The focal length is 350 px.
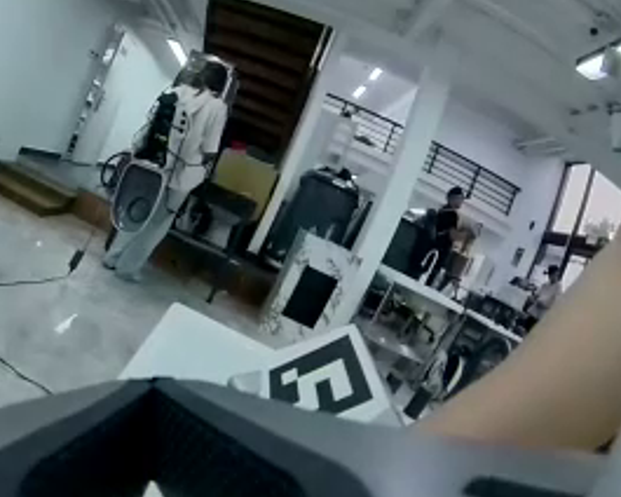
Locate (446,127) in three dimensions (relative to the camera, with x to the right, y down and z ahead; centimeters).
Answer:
(331.0, -269.1, 861.8)

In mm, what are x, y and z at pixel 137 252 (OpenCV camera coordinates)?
(-1116, 41, 2154)

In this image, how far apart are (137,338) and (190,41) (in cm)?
443.6

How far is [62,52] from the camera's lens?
9.073ft

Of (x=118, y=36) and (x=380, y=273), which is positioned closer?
(x=380, y=273)

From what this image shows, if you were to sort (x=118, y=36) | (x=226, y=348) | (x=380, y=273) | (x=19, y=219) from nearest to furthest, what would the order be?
(x=226, y=348), (x=19, y=219), (x=380, y=273), (x=118, y=36)

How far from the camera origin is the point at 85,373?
115.6cm

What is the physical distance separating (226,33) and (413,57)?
2.027m

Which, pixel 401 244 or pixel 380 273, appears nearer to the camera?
pixel 380 273

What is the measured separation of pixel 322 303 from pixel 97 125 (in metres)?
3.974

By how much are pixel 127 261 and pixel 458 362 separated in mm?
3085

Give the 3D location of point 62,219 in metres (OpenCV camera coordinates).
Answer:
(-2.126, -0.228, 2.565)

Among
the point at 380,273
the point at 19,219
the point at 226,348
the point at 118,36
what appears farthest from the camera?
the point at 118,36

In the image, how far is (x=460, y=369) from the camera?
3444 millimetres

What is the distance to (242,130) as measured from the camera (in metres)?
4.465

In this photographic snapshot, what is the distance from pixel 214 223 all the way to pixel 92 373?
221.4cm

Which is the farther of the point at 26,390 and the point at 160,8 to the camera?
the point at 160,8

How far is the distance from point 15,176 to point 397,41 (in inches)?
146.99

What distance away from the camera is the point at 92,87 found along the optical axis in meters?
3.678

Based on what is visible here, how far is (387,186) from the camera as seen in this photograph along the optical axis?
10.367 ft

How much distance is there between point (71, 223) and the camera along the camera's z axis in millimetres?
2592

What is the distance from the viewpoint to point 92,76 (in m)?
3.600

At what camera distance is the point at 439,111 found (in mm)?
3206
